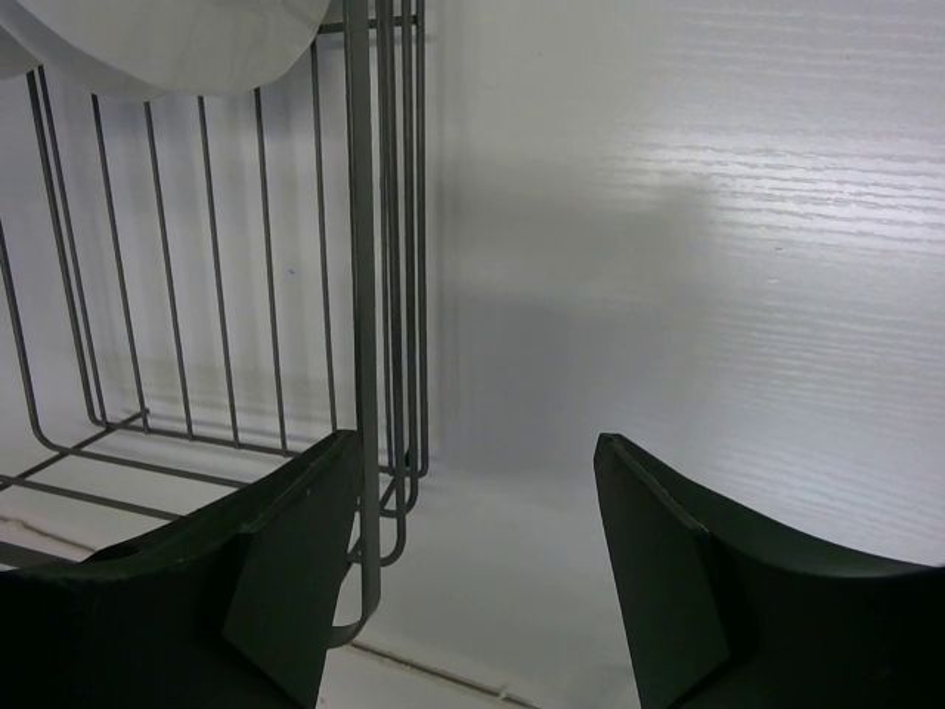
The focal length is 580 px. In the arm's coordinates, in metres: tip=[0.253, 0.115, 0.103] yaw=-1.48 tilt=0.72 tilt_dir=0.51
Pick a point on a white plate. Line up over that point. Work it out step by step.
White plate: pixel (179, 45)
Spot straight below the gripper: (562, 358)
Offset right in the picture ≈ -0.093 m
Offset up in the picture ≈ 0.107 m
Picture right, in the arm's axes = (cos(yaw), sin(yaw)) = (cos(-1.48), sin(-1.48)) = (0.091, -0.996)
Picture up, in the arm's axes = (-sin(yaw), cos(yaw)) = (0.996, 0.091)
Move = offset right × picture right + offset up × picture up = -0.093 × (0.091, -0.996) + 0.107 × (0.996, 0.091) = (0.098, 0.102) m
Target = tip + move = (0.253, 0.115) + (0.098, 0.102) = (0.351, 0.217) m
Length of the move = √(0.098² + 0.102²) = 0.141 m
Already lined up (within 0.02 m)? 0.141 ≥ 0.02, so no
